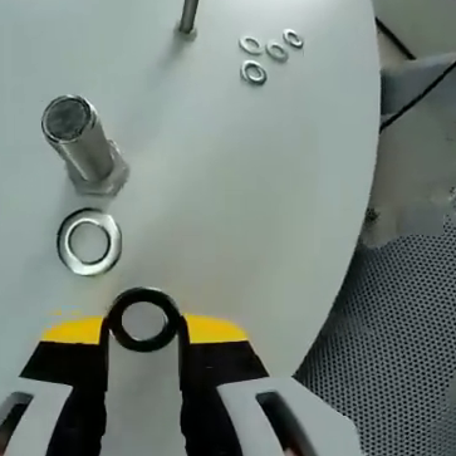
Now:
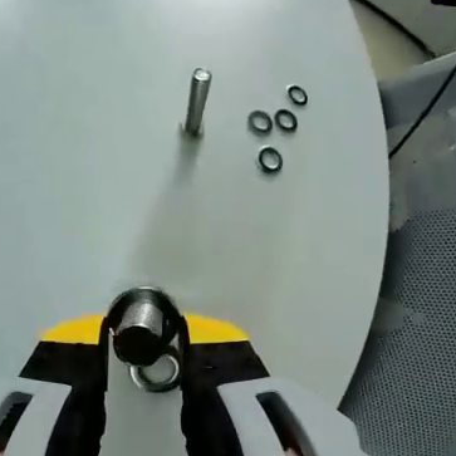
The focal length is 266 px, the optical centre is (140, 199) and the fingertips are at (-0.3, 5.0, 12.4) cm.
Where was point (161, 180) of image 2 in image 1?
[145, 61]
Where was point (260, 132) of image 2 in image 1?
[250, 53]
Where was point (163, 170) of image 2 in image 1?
[150, 54]
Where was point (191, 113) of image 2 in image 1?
[186, 6]
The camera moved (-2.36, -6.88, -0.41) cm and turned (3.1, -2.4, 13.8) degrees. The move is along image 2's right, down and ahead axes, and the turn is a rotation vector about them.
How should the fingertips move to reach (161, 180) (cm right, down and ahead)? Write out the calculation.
Same point in image 1: (145, 61)
Lens distortion: too large to triangulate
Depth by eye ≈ 16.8 cm
Right of the camera = (x - centre x) × depth / focal length = (161 - 140) × 16.8 / 266 = 1.3 cm
Down from the camera = (y - centre y) × depth / focal length = (180 - 199) × 16.8 / 266 = -1.2 cm
Offset = (right, down, depth) - fingertips = (1.3, -1.2, 16.8) - (-0.3, 5.0, 12.4) = (1.6, -6.2, 4.4) cm
Between the fingers? no
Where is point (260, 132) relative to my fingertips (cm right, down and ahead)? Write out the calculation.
Same point in image 1: (250, 53)
Lens distortion: too large to triangulate
Depth by eye ≈ 17.0 cm
Right of the camera ≈ 8.5 cm
Down from the camera ≈ -4.7 cm
Offset = (right, down, depth) - fingertips = (8.5, -4.7, 17.0) - (-0.3, 5.0, 12.4) = (8.8, -9.7, 4.6) cm
Between the fingers? no
